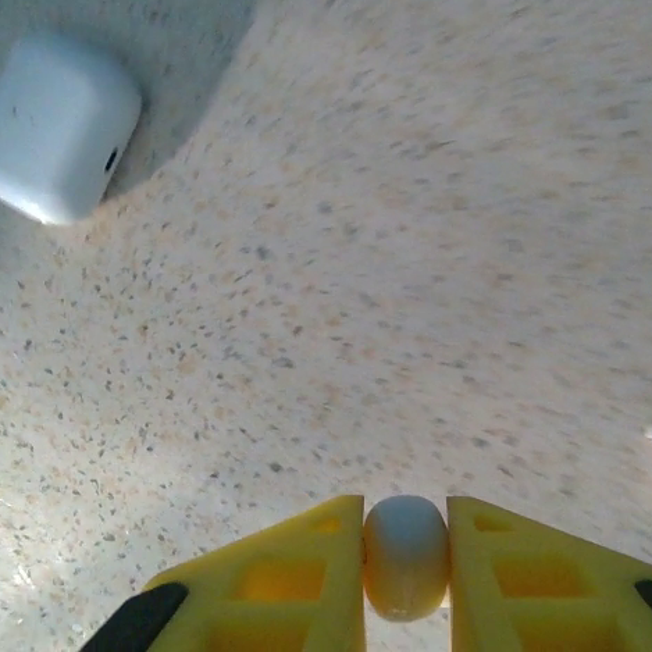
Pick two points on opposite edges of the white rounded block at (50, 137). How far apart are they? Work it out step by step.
Physical span ≈ 6.0 cm
Opposite edges: (17, 210), (92, 46)
Span in the image = √((92 - 17)² + (210 - 46)²) = 180 px
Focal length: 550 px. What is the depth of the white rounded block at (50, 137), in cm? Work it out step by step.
Depth = focal length · physical span / span in the image = 550 · 6.0 / 180 = 18.3 cm
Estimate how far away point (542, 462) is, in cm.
17.7
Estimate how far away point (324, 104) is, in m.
0.18
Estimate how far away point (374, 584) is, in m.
0.08
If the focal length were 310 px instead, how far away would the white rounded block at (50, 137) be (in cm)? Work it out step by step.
Depth = focal length · physical span / span in the image = 310 · 6.0 / 180 = 10.3 cm
